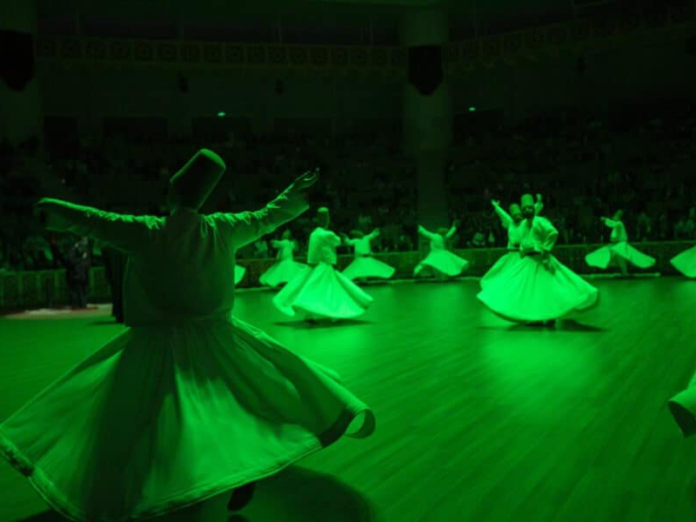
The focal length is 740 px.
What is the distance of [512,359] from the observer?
7.25m

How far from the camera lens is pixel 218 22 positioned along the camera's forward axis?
28.1 meters

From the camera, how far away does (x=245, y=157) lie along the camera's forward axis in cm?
2647

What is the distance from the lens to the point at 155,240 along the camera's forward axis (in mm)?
3148

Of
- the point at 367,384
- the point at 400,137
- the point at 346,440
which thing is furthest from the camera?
the point at 400,137

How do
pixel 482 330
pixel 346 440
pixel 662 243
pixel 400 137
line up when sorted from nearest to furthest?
pixel 346 440
pixel 482 330
pixel 662 243
pixel 400 137

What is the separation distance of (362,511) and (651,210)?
825 inches

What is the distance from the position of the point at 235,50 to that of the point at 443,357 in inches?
861

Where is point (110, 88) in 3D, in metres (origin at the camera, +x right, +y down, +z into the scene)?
(-9.12, -6.62, 28.20)

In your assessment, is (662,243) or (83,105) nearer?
(662,243)

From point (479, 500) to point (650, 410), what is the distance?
219 centimetres

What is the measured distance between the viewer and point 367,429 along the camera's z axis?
11.1 feet

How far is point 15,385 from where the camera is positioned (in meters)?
6.64

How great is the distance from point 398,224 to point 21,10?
13553 millimetres

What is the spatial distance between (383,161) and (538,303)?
714 inches

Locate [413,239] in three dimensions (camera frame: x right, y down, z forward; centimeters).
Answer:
(213, -69, 2395)

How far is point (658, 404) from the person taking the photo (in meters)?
5.18

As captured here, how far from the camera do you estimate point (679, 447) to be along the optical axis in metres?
4.09

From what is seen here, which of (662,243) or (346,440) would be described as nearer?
(346,440)

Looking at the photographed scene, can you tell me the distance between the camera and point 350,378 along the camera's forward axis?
6641 mm

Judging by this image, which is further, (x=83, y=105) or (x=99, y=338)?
(x=83, y=105)

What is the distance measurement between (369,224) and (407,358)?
16280mm

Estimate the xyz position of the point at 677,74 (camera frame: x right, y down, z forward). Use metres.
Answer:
(11.95, -6.77, 26.95)
